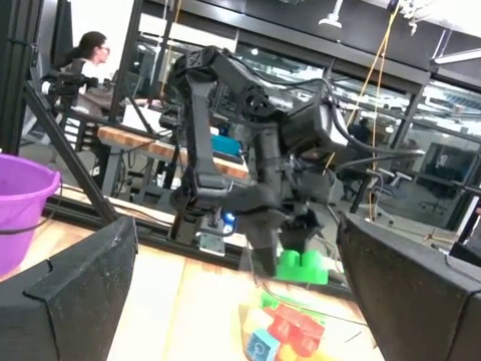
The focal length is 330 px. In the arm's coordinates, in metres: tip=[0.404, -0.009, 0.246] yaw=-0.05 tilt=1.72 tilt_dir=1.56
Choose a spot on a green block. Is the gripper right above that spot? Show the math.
Green block: pixel (300, 269)
Going straight down, the gripper lands: below the picture
Error right in the picture ≈ 0.145 m
Error up in the picture ≈ 0.297 m
Picture right, in the arm's axes = (cos(yaw), sin(yaw)) = (cos(-0.05), sin(-0.05)) = (0.999, -0.050)
Picture up, in the arm's axes = (-sin(yaw), cos(yaw)) = (0.050, 0.999)
Move = error right · picture right + error up · picture up = 0.145 · (0.999, -0.050) + 0.297 · (0.050, 0.999) = (0.160, 0.289) m
New position = tip + move = (0.404, -0.009) + (0.160, 0.289) = (0.564, 0.280) m
Distance to move = √(0.160² + 0.289²) = 0.330 m
Lined up (within 0.02 m)? 0.330 ≥ 0.02, so no
